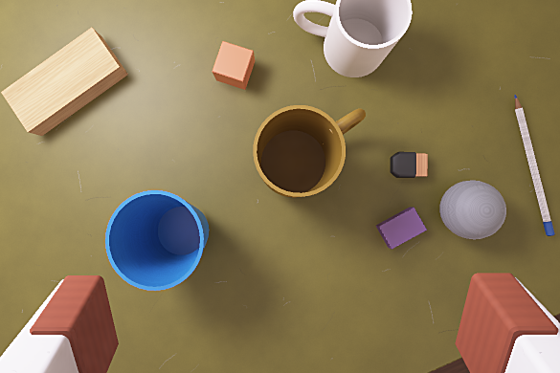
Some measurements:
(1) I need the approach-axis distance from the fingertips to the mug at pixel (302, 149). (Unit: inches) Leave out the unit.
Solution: 13.1
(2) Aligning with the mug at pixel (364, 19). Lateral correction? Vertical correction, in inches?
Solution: right: 3.9, then up: 1.3
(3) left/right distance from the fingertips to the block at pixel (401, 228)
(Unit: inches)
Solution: right: 5.3
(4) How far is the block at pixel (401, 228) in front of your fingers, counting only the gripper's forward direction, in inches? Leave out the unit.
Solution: 11.2
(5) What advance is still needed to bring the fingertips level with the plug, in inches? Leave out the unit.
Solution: 12.3
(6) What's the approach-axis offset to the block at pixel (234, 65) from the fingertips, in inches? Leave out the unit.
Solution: 13.7
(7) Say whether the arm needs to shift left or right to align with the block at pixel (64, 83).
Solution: left
